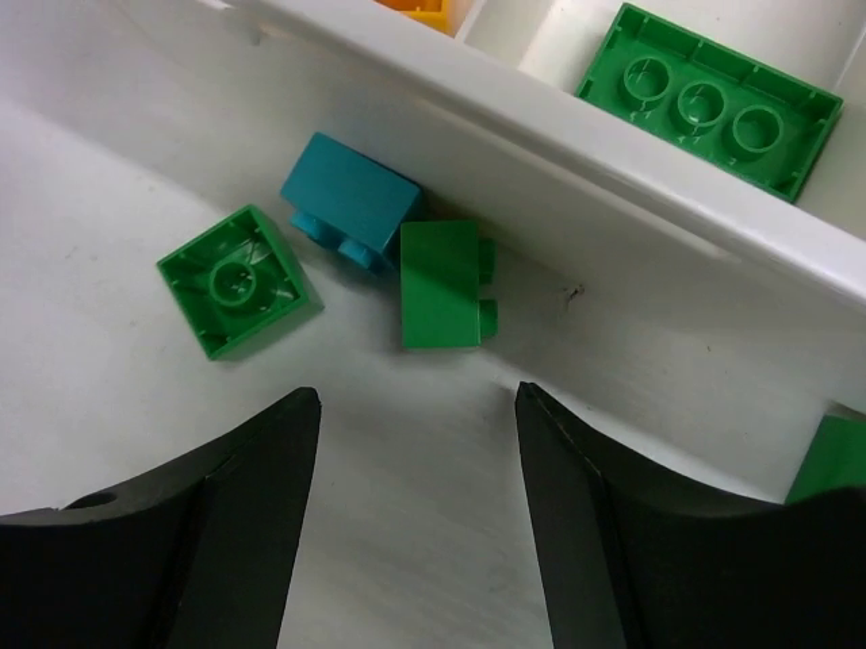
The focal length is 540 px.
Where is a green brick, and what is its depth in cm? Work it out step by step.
Pixel: (447, 287)
Endpoints: (446, 221), (449, 348)
Size in the image = √((449 − 446)² + (348 − 221)²) = 127 px
Physical size ≈ 3.1 cm
Depth = focal length × physical size ÷ size in the image = 540 × 3.1 ÷ 127 = 13.2 cm
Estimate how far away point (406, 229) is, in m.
0.133
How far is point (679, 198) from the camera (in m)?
0.066
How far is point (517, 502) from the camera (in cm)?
15.5
